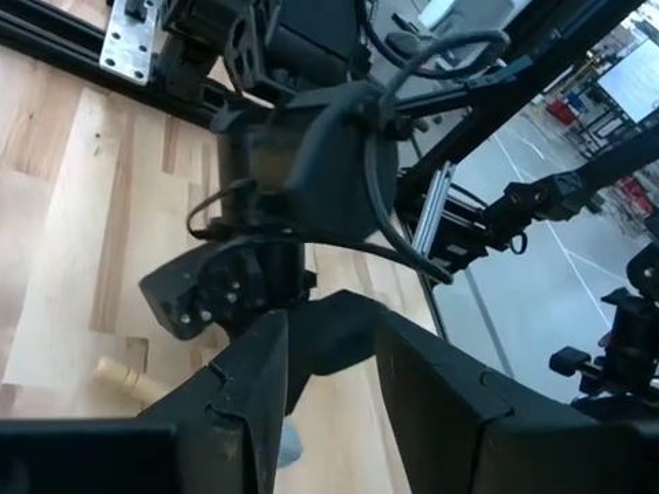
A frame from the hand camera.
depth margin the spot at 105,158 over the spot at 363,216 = 17.1cm.
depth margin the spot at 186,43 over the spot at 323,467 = 7.8cm.
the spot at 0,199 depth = 31.7cm.
